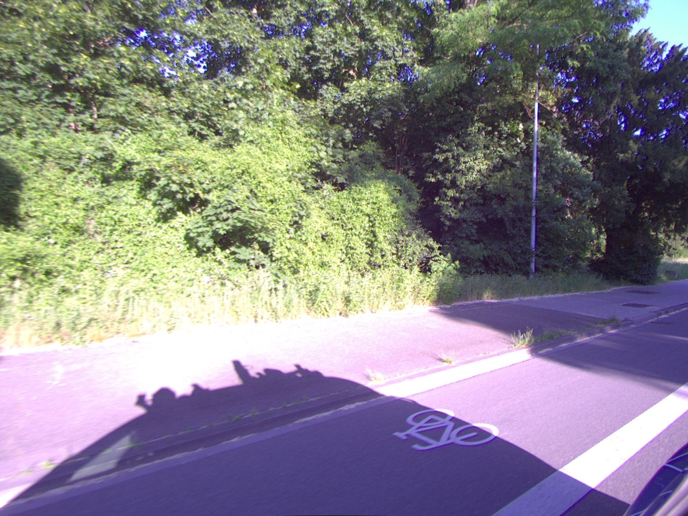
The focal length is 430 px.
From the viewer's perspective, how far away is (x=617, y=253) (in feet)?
67.9

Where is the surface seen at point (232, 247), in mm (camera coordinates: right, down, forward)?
(-2462, -234, 9409)

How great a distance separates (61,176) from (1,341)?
5.43 meters

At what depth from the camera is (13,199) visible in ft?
28.7

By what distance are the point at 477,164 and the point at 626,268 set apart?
11.3 m

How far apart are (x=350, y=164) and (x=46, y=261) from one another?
8.75 m

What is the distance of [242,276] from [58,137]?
20.7 feet

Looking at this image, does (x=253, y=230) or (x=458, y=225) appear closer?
(x=253, y=230)

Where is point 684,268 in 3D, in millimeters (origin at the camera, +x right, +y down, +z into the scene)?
(22709, 690, 28962)

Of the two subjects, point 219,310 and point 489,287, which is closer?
point 219,310

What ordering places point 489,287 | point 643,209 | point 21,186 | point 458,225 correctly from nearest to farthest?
point 21,186 → point 489,287 → point 458,225 → point 643,209

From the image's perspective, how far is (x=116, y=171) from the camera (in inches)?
457

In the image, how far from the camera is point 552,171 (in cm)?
1563

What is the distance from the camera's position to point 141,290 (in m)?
7.38

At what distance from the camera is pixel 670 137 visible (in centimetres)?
1838

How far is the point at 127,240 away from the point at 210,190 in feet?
7.01

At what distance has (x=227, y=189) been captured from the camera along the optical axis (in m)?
9.12

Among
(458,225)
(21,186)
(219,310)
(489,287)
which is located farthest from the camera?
(458,225)

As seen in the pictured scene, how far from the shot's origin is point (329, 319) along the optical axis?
8204 mm

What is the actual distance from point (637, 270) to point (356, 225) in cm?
1551

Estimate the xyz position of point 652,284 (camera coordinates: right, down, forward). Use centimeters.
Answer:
(1432, 116, 2014)

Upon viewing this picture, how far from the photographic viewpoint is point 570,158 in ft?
54.4

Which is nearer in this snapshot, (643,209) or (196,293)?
(196,293)
